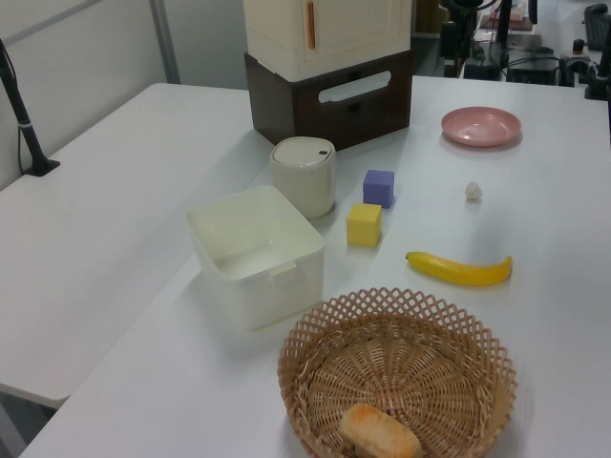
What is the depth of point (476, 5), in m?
0.981
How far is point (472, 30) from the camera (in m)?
1.057
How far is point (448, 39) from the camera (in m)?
0.986
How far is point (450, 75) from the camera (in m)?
1.039
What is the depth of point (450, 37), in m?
0.983
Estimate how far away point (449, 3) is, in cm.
98.4
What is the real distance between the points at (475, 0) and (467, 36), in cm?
11.3
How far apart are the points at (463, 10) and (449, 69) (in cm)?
9.9
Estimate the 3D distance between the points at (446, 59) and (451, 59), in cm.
0.9
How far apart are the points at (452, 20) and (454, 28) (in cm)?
3.0
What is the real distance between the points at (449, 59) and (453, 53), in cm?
2.7
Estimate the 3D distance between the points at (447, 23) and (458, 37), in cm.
5.7
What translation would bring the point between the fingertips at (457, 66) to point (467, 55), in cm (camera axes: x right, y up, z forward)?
2.4, 2.7, 2.4
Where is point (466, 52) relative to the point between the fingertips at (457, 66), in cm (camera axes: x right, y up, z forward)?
2.2, 3.3, 2.1
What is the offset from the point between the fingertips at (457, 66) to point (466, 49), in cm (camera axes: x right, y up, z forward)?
2.1, 3.7, 1.8
